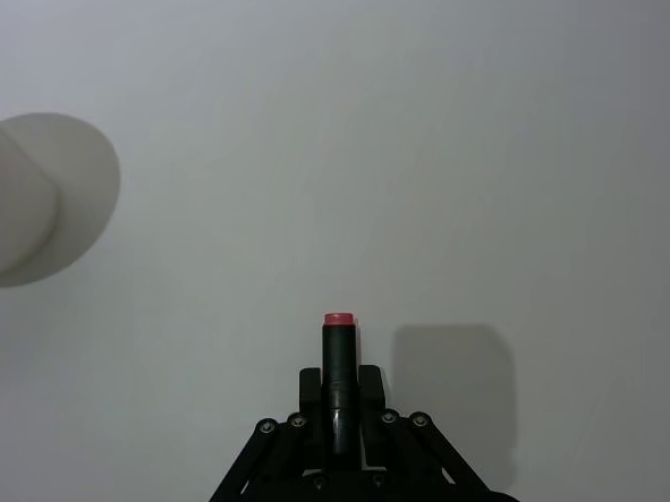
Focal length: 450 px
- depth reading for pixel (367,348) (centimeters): 20
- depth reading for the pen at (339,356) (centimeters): 16
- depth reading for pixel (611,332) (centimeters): 20
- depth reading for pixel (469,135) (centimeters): 23
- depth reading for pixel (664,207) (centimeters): 22
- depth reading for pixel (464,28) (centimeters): 26
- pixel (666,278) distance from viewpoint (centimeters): 21
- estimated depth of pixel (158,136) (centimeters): 23
